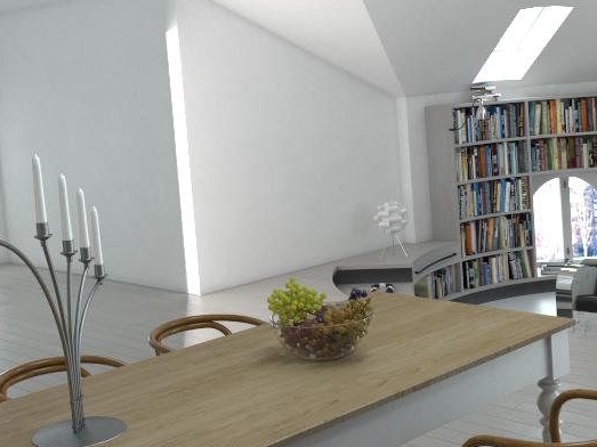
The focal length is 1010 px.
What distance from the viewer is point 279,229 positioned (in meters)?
9.11

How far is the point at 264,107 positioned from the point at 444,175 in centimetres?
221

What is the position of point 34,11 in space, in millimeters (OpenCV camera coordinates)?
(-2571, -2067, 9853)

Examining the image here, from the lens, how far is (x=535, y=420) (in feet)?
16.4

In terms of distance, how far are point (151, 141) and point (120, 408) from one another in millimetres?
5772

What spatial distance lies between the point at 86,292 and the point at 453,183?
3699mm

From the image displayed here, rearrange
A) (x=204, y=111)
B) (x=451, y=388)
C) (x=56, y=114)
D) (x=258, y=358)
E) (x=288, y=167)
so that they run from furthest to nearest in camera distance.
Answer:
1. (x=56, y=114)
2. (x=288, y=167)
3. (x=204, y=111)
4. (x=258, y=358)
5. (x=451, y=388)

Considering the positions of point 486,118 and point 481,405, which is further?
point 486,118

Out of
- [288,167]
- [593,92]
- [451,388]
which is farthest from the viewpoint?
[593,92]

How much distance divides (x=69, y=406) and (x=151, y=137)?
18.7 ft

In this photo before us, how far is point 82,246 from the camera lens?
3067mm

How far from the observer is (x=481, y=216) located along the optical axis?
10.3 meters

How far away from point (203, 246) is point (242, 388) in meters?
5.33

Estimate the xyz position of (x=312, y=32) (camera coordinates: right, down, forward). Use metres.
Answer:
(0.12, -1.65, 8.66)

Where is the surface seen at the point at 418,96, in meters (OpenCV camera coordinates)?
(1.21, -1.28, 10.11)

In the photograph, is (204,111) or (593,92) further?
(593,92)

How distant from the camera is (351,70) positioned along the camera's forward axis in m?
9.49

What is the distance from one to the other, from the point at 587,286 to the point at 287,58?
131 inches

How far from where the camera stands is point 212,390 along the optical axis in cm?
326

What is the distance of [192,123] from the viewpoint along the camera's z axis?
8390mm

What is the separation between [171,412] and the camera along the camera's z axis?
3.08 metres

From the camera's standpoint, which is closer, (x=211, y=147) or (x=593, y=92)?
(x=211, y=147)

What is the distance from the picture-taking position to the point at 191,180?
8.41m
